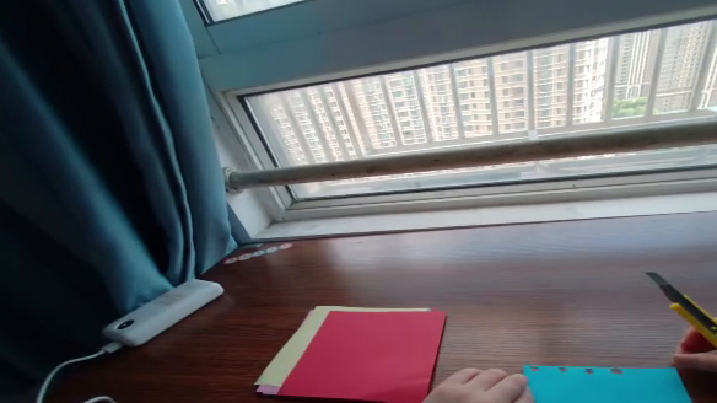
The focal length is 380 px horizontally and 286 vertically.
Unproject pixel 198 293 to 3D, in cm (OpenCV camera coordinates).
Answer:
(-23.3, 17.9, 56.9)

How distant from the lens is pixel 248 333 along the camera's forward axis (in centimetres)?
48.3

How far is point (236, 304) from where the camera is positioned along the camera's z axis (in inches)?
23.01

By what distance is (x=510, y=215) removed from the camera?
2.212ft

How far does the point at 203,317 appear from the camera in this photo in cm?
56.3

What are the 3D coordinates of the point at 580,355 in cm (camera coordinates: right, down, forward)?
(20.4, 18.4, 30.0)

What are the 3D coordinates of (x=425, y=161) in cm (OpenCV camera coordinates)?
(10.7, -7.9, 62.4)

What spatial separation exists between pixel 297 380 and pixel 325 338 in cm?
6.8

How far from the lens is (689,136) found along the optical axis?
0.49m

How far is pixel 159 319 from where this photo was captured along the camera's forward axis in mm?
528

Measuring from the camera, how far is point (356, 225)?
76.0 centimetres

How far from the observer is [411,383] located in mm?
312

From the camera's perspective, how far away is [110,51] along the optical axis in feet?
1.55
